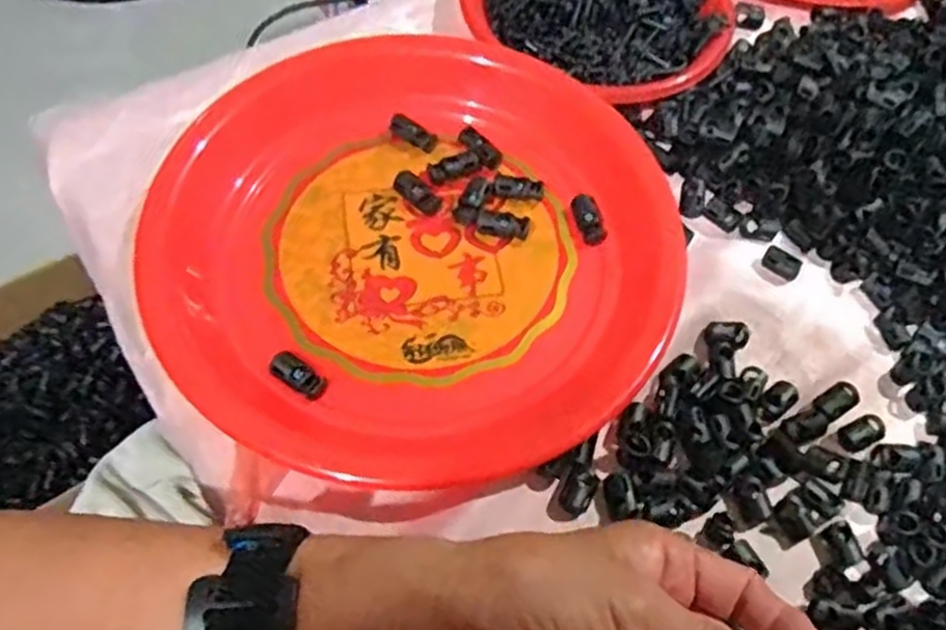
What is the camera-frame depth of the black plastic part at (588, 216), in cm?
41.9
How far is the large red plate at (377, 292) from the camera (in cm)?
38.7
